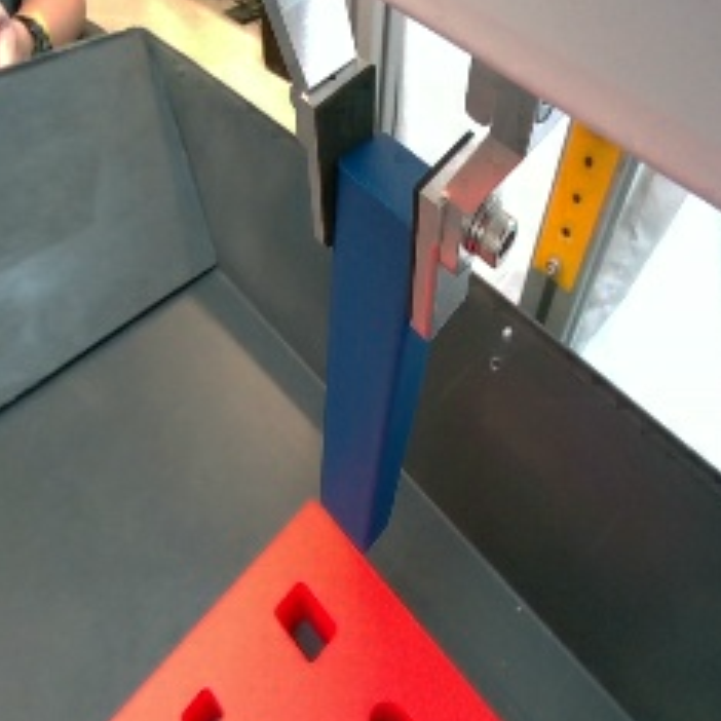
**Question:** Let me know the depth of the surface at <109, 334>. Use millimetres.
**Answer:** The camera is 479 millimetres from the surface at <109, 334>.

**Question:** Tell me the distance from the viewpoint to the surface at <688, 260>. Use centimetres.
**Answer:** Approximately 31.5 centimetres.

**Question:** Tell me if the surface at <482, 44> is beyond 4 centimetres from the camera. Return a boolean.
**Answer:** true

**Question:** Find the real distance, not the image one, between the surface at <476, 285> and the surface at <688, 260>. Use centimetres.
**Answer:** approx 13.8 centimetres

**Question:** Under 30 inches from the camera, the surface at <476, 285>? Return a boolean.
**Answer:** true

